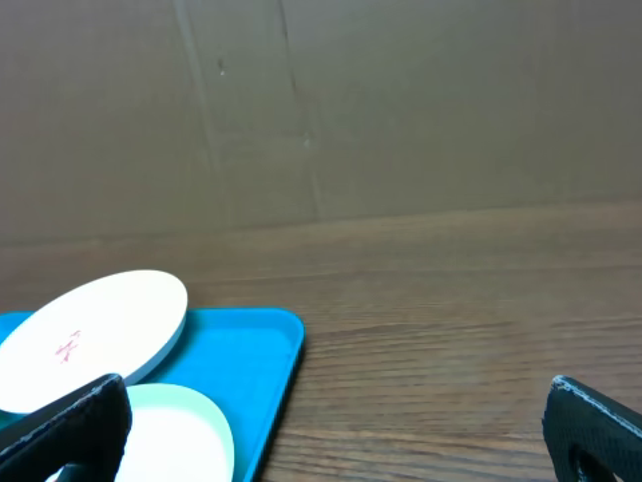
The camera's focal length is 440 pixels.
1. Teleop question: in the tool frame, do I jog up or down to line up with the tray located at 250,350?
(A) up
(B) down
(B)
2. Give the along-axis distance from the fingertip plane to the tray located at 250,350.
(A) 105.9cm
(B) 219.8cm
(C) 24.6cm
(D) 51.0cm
(C)
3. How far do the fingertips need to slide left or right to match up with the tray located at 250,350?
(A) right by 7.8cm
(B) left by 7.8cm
(B)
